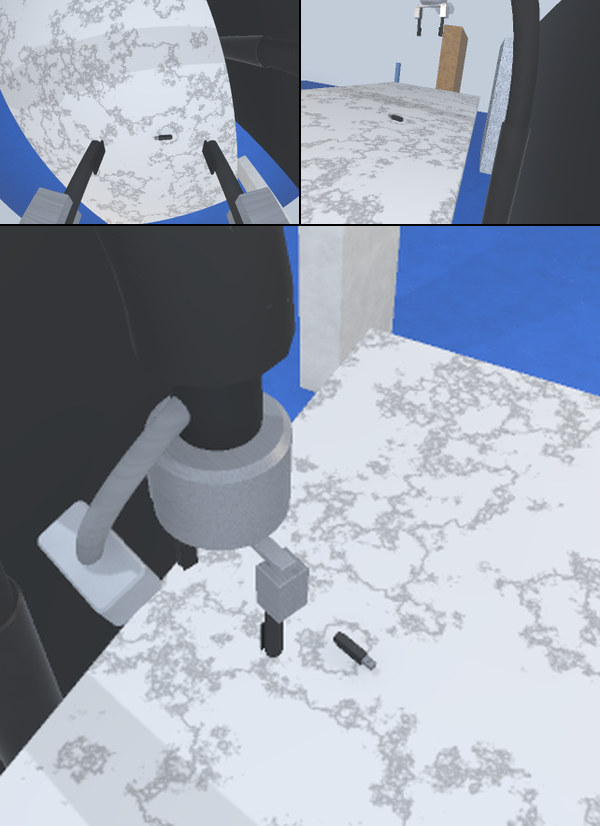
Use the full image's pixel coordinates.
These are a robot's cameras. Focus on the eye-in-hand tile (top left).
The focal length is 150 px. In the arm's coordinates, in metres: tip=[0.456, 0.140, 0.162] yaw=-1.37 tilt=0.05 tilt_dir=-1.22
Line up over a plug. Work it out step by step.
Plug: at (163, 137)
Going straight down, the gripper lands at: (148, 77)
Error right in the image ~ 0.038 m
Error up in the image ~ -0.157 m
Image right, in the arm's axes = (cos(yaw), sin(yaw)) = (cos(-1.37), sin(-1.37)) = (0.199, -0.980)
Image up, in the arm's axes = (-sin(yaw), cos(yaw)) = (0.980, 0.199)
Move = error right * image right + error up * image up = 0.038 * (0.199, -0.980) + (-0.157) * (0.980, 0.199) = (-0.146, -0.068) m
Goal = tip + move = (0.456, 0.140) + (-0.146, -0.068) = (0.310, 0.072) m
Length of the move = sqrt((-0.146)**2 + (-0.068)**2) = 0.161 m
Lined up already (within 0.02 m)? 0.161 >= 0.02, so no
